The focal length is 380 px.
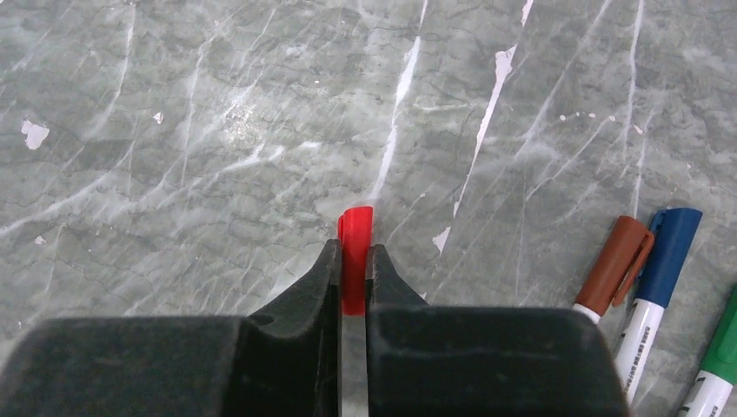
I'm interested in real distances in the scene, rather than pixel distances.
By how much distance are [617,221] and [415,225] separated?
83 millimetres

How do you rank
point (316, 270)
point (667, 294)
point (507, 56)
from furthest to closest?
point (507, 56) > point (667, 294) > point (316, 270)

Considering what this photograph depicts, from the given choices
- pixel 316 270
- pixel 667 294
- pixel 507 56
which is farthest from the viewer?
pixel 507 56

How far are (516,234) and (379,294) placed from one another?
8.9cm

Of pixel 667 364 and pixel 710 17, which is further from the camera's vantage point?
pixel 710 17

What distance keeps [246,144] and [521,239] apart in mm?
124

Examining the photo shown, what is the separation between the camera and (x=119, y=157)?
0.527ft

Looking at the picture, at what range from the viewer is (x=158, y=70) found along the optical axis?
16.6cm

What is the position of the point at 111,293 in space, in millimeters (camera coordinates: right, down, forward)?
(-108, 35, 153)

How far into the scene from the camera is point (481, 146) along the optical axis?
0.534 feet

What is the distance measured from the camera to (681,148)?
0.163 metres

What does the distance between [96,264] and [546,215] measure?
18.9 cm

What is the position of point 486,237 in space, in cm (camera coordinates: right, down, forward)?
(4.6, 1.3, 15.8)

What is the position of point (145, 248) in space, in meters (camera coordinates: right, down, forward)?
(-0.095, 0.017, 0.156)

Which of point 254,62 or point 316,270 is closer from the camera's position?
point 316,270

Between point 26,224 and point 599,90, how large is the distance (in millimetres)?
253

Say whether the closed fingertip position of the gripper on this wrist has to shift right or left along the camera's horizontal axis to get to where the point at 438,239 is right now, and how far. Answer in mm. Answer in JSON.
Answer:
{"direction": "right", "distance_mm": 32}

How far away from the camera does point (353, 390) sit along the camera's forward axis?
0.489 feet

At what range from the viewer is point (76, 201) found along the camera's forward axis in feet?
0.518

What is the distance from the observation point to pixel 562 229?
158 mm

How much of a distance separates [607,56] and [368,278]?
0.150m

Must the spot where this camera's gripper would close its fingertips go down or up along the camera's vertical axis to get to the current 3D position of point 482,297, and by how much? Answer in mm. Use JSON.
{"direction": "down", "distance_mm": 18}

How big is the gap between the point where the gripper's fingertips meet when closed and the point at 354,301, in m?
0.019

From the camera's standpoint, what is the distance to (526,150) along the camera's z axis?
163 mm

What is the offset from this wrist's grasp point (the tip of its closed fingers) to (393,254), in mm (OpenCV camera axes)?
(13, 1, 7)

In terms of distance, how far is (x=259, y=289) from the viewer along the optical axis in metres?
0.154
